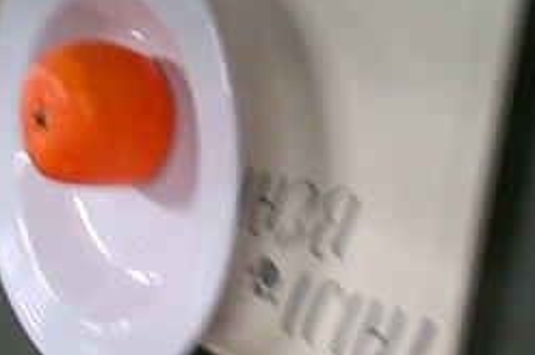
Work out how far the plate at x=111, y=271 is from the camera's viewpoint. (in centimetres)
That's 45.2 cm.
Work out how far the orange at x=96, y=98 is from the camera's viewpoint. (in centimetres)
That's 36.6 cm.
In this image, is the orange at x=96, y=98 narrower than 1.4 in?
no
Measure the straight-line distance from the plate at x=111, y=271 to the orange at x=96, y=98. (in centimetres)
Looks like 11.5 cm.
